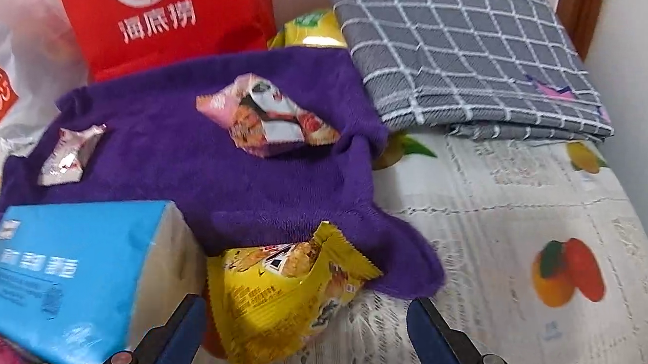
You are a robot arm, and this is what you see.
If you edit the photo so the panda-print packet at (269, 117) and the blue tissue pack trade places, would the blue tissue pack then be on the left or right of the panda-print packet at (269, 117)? right
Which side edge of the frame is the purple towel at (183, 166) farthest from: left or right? right
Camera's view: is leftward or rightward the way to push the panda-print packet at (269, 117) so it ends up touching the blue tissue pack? leftward
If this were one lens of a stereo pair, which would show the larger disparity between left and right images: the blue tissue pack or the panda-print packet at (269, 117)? the blue tissue pack
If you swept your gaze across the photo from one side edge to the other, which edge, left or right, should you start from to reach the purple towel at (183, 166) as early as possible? left
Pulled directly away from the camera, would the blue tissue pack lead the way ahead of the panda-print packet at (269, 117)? no
